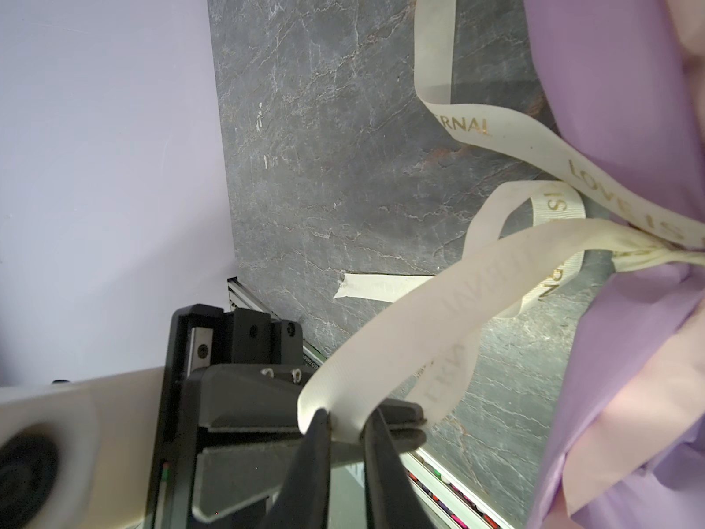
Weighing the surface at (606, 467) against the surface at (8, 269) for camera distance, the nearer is the surface at (606, 467).
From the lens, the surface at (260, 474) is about 4.1 inches away.
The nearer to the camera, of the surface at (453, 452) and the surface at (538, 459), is the surface at (538, 459).
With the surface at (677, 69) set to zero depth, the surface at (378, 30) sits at 5.5 inches.
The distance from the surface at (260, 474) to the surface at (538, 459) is 7.8 inches.
